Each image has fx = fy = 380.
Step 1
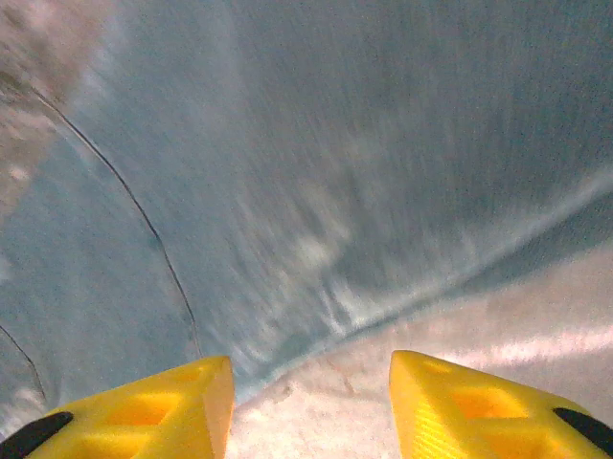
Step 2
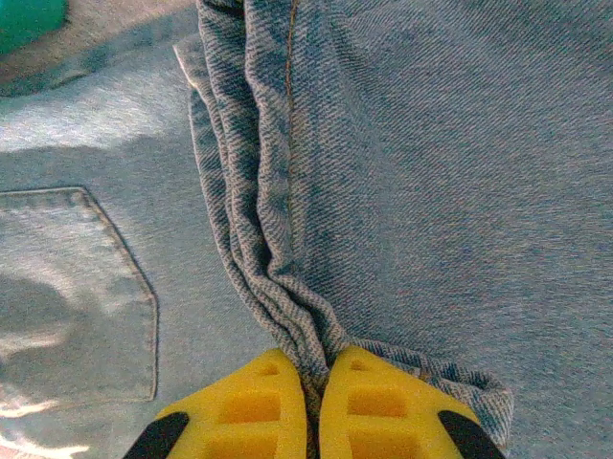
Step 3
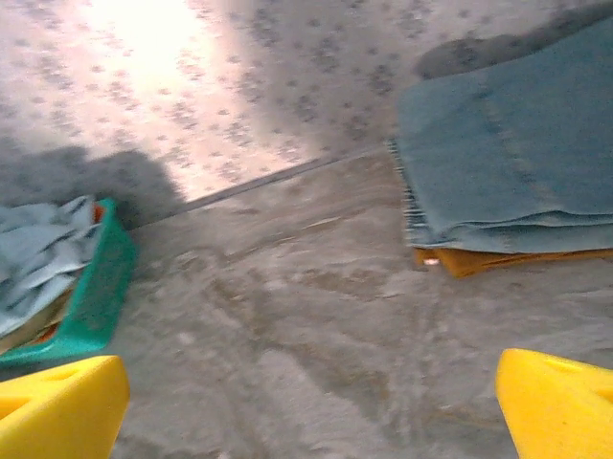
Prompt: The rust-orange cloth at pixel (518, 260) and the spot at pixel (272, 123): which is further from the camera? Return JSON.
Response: {"estimate": "spot at pixel (272, 123)"}

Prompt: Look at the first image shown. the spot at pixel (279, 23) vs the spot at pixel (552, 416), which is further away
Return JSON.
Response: {"estimate": "spot at pixel (279, 23)"}

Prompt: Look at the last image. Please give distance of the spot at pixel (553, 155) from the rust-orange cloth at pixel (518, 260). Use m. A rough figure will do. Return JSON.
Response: {"estimate_m": 0.12}

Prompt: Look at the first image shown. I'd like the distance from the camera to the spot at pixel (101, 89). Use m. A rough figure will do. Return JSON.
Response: {"estimate_m": 0.25}

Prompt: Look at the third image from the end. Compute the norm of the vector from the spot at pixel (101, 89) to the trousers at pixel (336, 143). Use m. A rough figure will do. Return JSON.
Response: {"estimate_m": 0.18}

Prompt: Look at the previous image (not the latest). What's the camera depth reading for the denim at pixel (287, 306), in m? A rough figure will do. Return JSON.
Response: {"estimate_m": 0.09}

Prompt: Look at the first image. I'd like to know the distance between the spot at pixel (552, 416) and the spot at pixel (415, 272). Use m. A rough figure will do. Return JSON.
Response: {"estimate_m": 0.11}

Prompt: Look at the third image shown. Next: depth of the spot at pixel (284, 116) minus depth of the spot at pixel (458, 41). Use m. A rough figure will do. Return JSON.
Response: {"estimate_m": 0.09}

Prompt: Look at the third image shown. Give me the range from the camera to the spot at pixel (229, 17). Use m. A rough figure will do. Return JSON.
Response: {"estimate_m": 0.45}

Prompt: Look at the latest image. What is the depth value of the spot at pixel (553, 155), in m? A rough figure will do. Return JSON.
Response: {"estimate_m": 0.39}

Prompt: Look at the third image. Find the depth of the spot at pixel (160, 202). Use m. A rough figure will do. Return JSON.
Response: {"estimate_m": 0.71}

